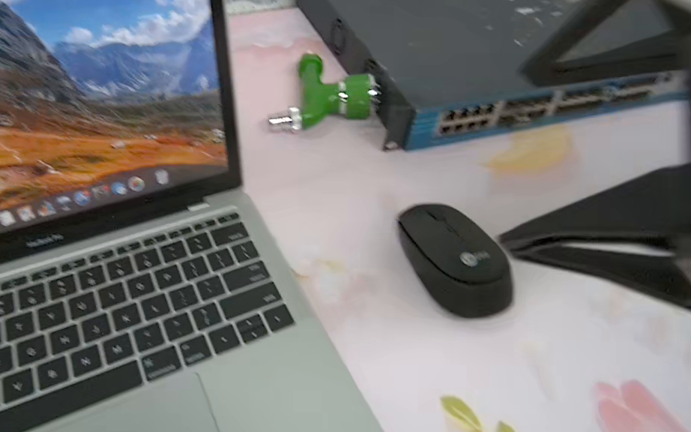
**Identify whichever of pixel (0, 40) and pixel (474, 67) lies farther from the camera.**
Pixel (474, 67).

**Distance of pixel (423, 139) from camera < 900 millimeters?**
Yes.

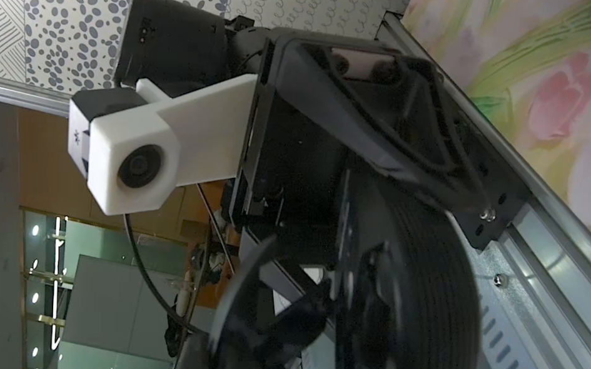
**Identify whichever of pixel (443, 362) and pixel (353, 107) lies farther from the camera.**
Pixel (353, 107).

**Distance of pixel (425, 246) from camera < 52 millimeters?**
No.

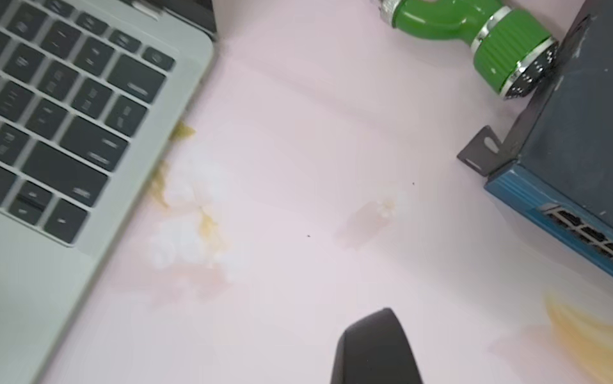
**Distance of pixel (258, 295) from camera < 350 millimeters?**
Yes.

